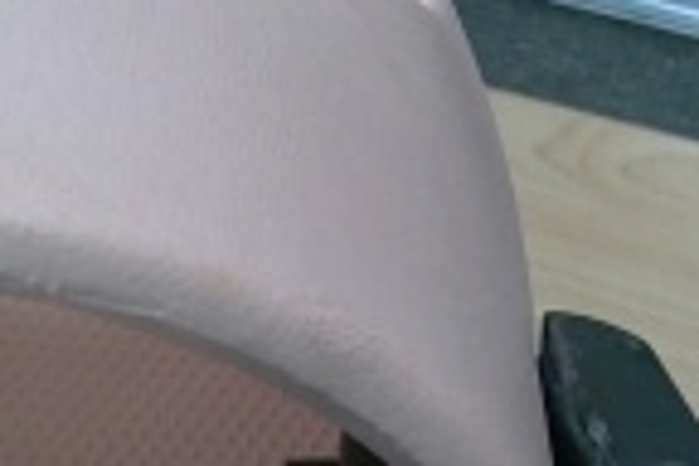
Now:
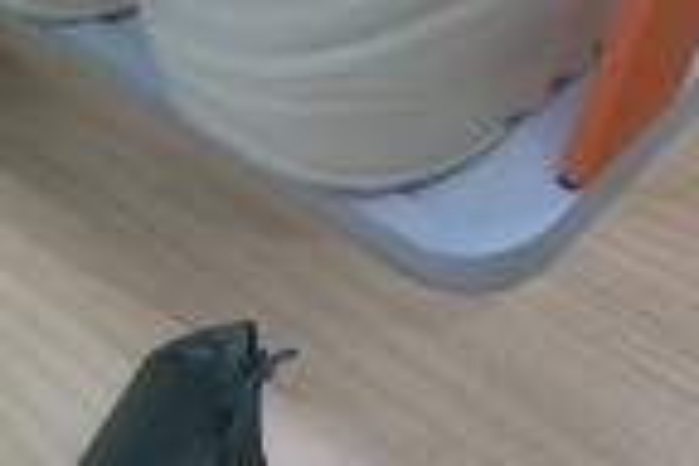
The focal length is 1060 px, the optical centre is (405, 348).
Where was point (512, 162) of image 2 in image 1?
out of view
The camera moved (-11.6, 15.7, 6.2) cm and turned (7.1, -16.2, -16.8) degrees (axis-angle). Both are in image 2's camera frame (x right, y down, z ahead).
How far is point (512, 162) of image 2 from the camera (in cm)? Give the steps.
Same point in image 1: out of view, so can't triangulate
Depth ~ 23.6 cm
